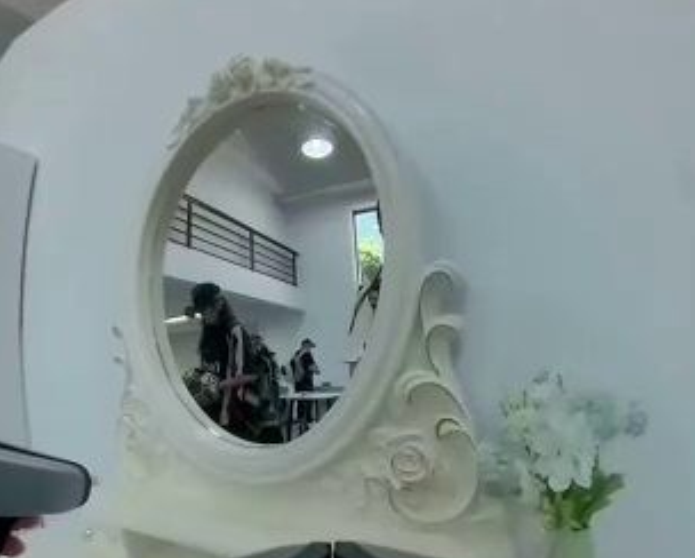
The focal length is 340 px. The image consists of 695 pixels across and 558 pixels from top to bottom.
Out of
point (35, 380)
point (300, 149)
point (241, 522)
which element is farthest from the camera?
point (35, 380)

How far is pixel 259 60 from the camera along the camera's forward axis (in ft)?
1.77

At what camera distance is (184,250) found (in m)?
0.54

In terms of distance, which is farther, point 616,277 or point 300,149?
point 300,149

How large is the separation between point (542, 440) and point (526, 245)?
0.23 meters

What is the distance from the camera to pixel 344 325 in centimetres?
43.3

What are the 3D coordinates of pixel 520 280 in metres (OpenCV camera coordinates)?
(0.194, -0.005, 0.376)

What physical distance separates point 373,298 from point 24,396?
3.234ft

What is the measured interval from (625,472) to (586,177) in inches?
13.26

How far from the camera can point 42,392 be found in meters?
0.64

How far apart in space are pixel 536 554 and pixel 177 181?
0.72 meters

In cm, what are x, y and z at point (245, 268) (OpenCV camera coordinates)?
(-15.0, -1.8, 50.7)

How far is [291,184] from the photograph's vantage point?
49.7 cm

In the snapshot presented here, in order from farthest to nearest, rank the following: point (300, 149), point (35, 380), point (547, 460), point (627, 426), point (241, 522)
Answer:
point (35, 380) > point (300, 149) > point (241, 522) > point (627, 426) > point (547, 460)

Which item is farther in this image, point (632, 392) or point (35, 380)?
point (35, 380)

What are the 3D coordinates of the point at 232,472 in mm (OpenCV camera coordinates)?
(-164, 266, 417)

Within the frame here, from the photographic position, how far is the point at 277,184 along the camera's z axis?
0.51m

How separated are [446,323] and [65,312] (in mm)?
767

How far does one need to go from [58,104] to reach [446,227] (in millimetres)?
1133

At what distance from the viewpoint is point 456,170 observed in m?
0.42

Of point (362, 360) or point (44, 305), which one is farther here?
point (44, 305)

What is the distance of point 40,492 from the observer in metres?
0.11

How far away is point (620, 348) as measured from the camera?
12.93 inches
